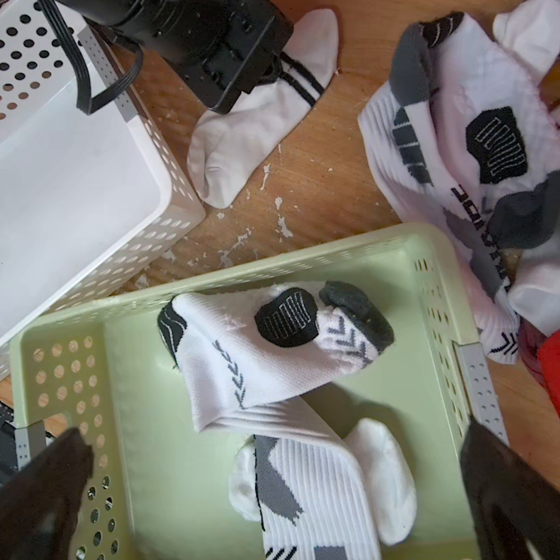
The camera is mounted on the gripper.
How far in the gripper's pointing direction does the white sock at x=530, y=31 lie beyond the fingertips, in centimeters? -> Roughly 21.7cm
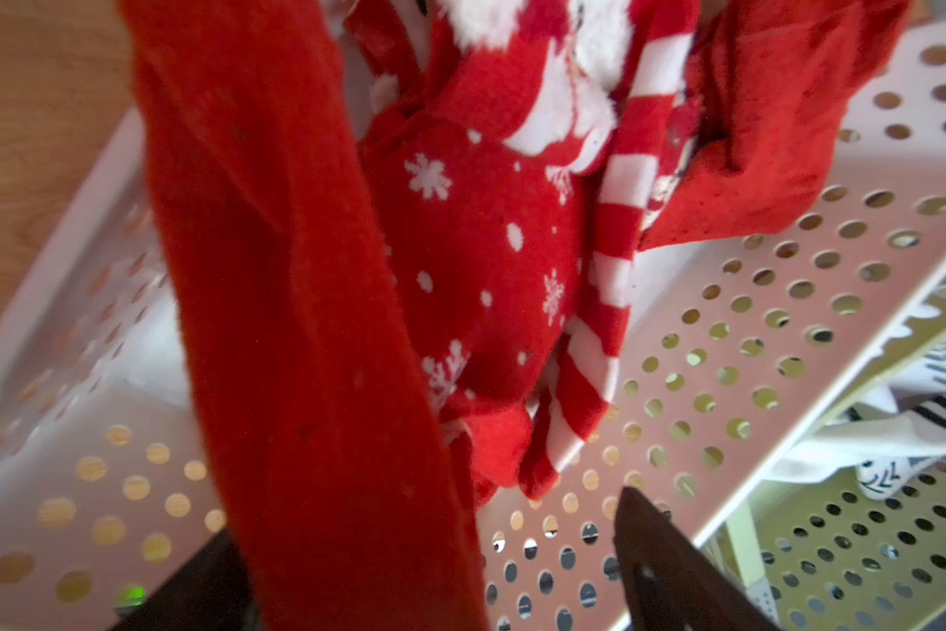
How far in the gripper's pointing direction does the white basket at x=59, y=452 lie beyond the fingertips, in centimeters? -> Roughly 2.5cm
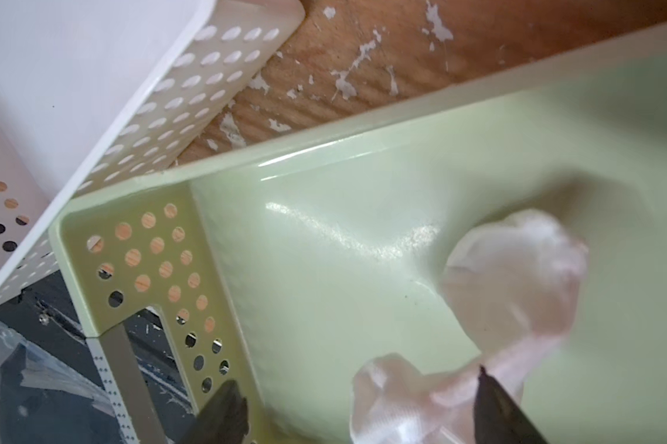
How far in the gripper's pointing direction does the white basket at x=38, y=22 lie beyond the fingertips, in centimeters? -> Roughly 22.8cm
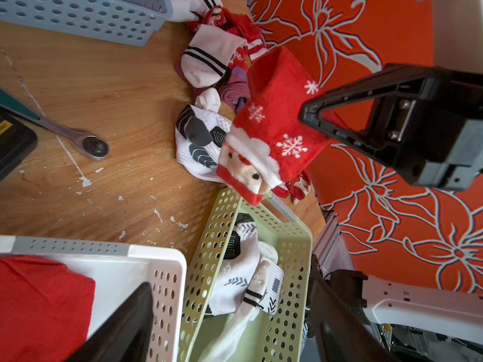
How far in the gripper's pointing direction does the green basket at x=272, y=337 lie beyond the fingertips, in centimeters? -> Roughly 14.1cm
